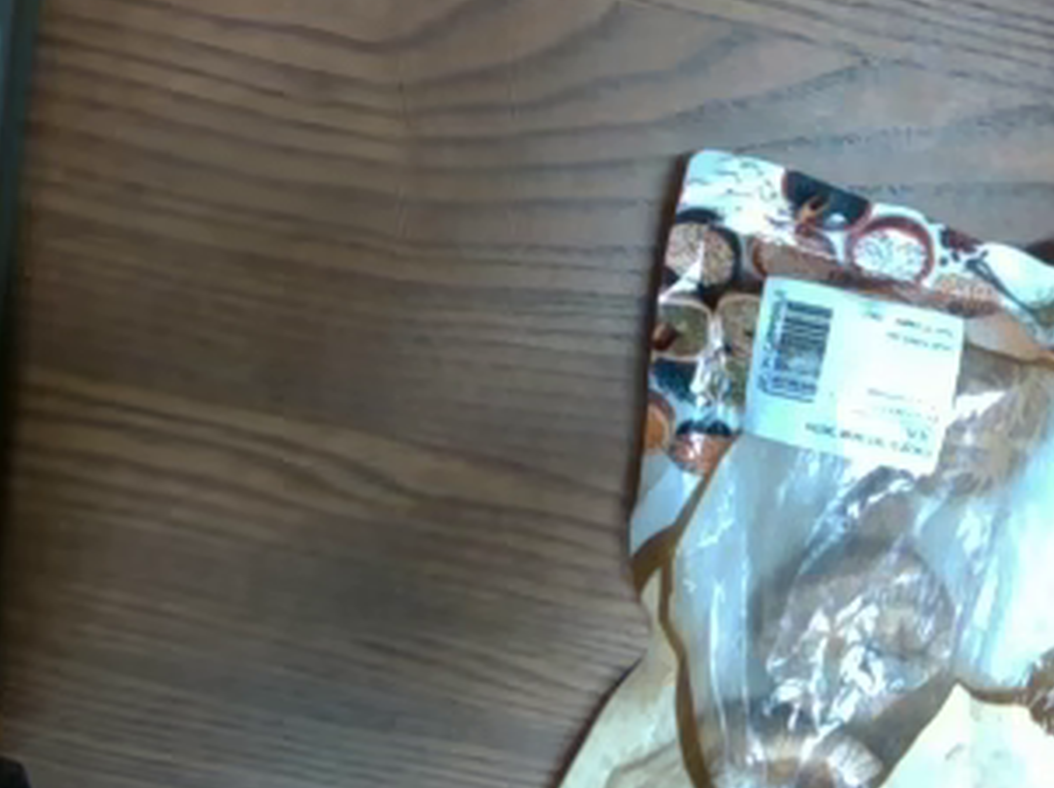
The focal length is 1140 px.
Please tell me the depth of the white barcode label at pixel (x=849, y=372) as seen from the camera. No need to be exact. It's 27cm away.
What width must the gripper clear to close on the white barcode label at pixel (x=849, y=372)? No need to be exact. It's about 5cm across.
